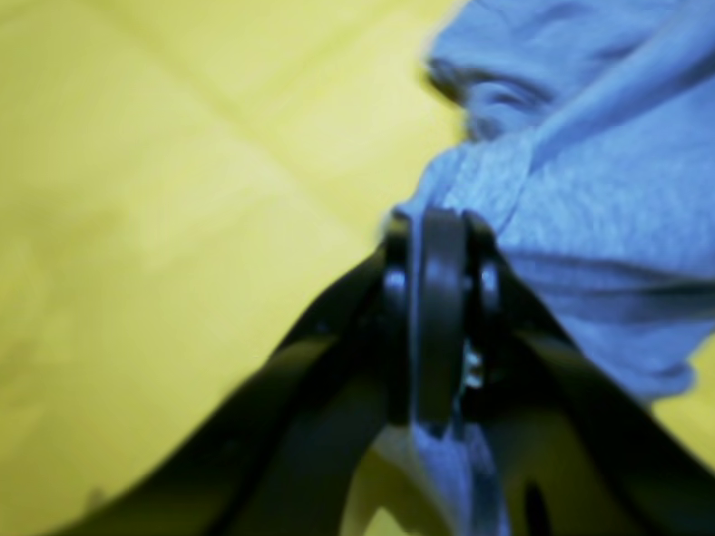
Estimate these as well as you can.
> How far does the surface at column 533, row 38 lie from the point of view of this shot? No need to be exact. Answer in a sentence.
Judging by eye, the surface at column 533, row 38 is 315 mm from the camera.
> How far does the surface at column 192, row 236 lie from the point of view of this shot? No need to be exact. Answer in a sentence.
Judging by eye, the surface at column 192, row 236 is 262 mm from the camera.
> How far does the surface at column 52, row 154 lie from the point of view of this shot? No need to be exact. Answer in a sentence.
Judging by eye, the surface at column 52, row 154 is 281 mm from the camera.
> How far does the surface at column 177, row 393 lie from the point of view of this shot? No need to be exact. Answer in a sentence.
Judging by eye, the surface at column 177, row 393 is 230 mm from the camera.
